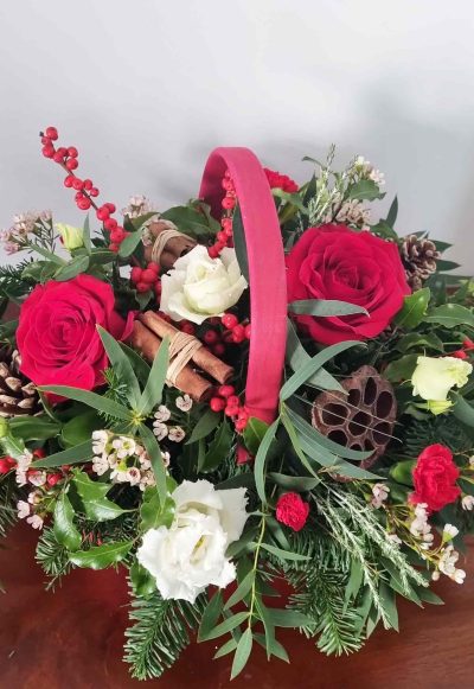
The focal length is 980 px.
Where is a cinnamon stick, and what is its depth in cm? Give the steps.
Pixel: (199, 353)
Endpoints: (142, 313), (229, 378)
Apparent size = √((229 − 142)² + (378 − 313)²) = 109 px
Actual size ≈ 7.8 cm
Distance from the camera = focal length × actual size / apparent size = 980 × 7.8 / 109 = 70.1 cm
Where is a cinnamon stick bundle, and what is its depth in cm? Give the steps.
Pixel: (187, 375)
Endpoints: (135, 321), (223, 383)
Apparent size = √((223 − 135)² + (383 − 321)²) = 108 px
Actual size ≈ 7.7 cm
Distance from the camera = focal length × actual size / apparent size = 980 × 7.7 / 108 = 69.9 cm
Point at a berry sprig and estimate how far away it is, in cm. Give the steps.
Pixel: (82, 186)
Endpoints: (44, 132), (121, 242)
Apparent size = √((121 − 44)² + (242 − 132)²) = 134 px
Actual size ≈ 10.1 cm
Distance from the camera = focal length × actual size / apparent size = 980 × 10.1 / 134 = 73.9 cm
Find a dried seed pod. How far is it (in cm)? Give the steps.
Pixel: (358, 413)
Endpoints: (345, 446), (375, 369)
Apparent size = √((375 − 345)² + (446 − 369)²) = 83 px
Actual size ≈ 5.9 cm
Distance from the camera = focal length × actual size / apparent size = 980 × 5.9 / 83 = 69.7 cm
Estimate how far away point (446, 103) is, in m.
0.86
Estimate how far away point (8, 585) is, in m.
0.78
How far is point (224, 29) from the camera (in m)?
0.80
